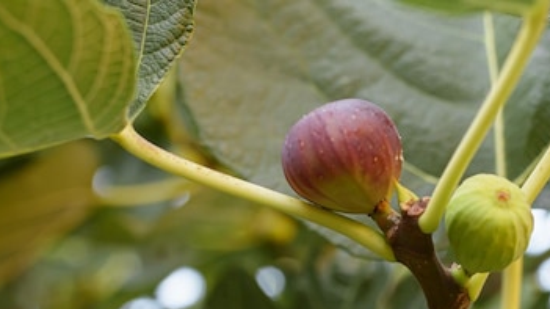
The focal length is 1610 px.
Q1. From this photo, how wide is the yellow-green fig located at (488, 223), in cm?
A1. 2.8 cm

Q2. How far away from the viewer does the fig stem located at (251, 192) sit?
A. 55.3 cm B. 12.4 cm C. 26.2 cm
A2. A.

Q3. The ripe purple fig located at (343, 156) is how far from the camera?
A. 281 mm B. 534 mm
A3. B.

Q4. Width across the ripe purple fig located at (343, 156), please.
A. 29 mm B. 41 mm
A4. B.

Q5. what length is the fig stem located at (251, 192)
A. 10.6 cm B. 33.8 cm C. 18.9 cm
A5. A.

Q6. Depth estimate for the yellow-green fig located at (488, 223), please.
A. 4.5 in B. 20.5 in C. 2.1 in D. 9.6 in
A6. B.

